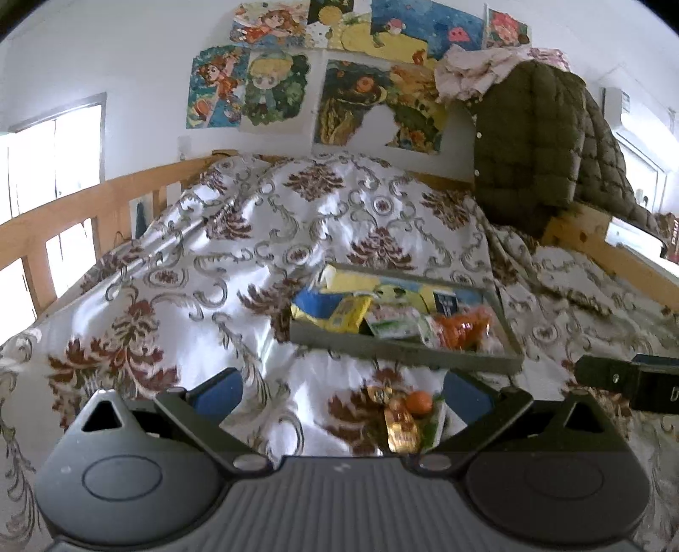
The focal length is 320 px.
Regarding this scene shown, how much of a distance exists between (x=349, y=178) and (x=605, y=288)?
2.414ft

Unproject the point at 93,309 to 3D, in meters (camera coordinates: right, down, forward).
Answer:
(-0.316, 0.019, 0.304)

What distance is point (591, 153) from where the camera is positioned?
0.724 m

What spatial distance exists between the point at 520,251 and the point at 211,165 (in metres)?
1.007

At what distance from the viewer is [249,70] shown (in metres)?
1.003

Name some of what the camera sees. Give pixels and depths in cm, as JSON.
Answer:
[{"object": "dark green quilted jacket", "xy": [539, 139], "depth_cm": 74.8}, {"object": "yellow-and-blue packet", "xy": [331, 311], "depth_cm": 52.4}, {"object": "bedspread", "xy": [262, 237], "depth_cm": 68.2}, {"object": "golden wrapped packet", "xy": [401, 426], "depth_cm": 31.8}, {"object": "shallow grey tray", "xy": [407, 354], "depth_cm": 42.5}, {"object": "green-white packet", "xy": [392, 322], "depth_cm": 46.7}]

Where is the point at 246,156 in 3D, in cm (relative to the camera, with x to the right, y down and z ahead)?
(-35.8, -50.7, 103.9)

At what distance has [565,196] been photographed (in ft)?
2.282

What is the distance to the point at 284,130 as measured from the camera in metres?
1.138

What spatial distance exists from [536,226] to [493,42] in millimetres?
935

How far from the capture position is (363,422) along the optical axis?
12.97 inches

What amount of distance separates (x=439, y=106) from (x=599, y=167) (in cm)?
70.4

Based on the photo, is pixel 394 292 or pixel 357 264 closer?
pixel 394 292

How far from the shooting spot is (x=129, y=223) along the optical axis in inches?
21.25

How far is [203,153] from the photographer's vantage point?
1.145 metres

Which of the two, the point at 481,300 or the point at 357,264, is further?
the point at 357,264

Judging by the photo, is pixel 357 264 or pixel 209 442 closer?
pixel 209 442

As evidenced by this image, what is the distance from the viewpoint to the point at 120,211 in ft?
1.648
